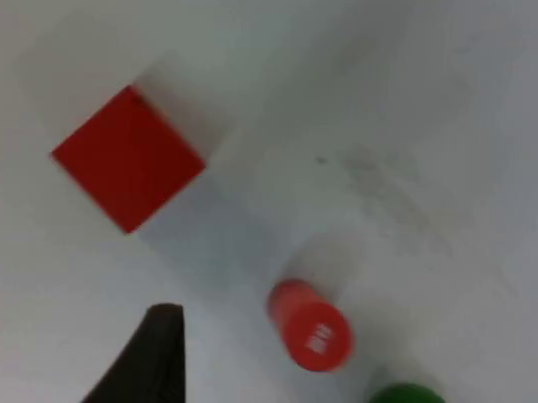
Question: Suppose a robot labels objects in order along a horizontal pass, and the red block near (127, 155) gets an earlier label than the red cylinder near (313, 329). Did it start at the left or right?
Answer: left

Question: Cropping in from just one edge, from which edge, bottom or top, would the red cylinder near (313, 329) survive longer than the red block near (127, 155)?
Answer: top

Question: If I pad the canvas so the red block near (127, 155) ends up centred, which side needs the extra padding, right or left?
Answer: left

